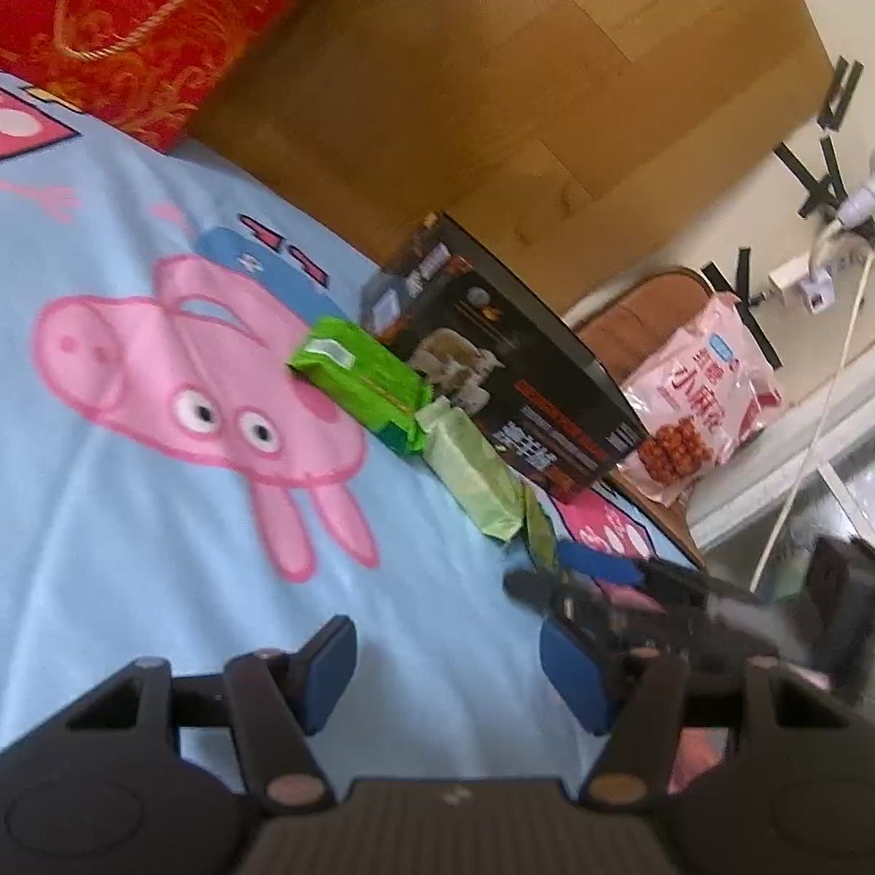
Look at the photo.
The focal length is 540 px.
Pick the nearer of the wooden panel at (479, 125) and the pale green pack at (472, 467).
=> The pale green pack
When you look at this photo, can you tell me which of the two, the bright green pack at (362, 380) or the blue cartoon mat at (41, 511), is positioned farther away from the camera that took it?
=> The bright green pack
how far the pale green pack at (472, 467) from the blue cartoon mat at (41, 511)
Use millimeters.
=> 193 mm
Distance from camera: which is greater, the open black box at (517, 387) or the pink snack bag at (699, 408)?
=> The pink snack bag
